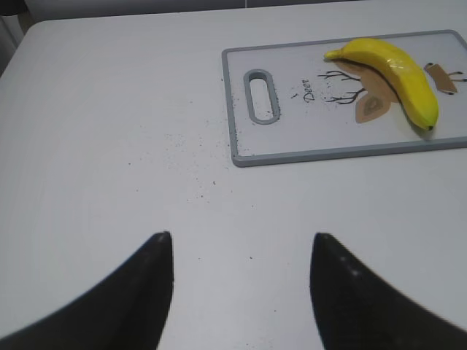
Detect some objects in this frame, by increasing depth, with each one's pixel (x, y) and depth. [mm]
yellow banana: [408, 79]; 441 mm
gray cutting board: [311, 125]; 445 mm

